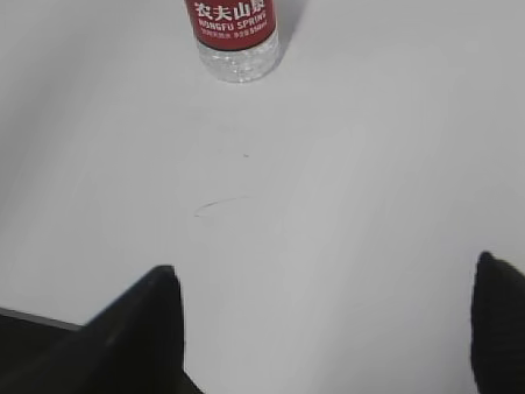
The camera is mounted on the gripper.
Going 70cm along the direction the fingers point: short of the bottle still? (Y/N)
N
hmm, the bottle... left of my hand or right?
Left, judging by the image.
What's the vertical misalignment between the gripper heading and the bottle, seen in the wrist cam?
2.2cm up in the wrist view.
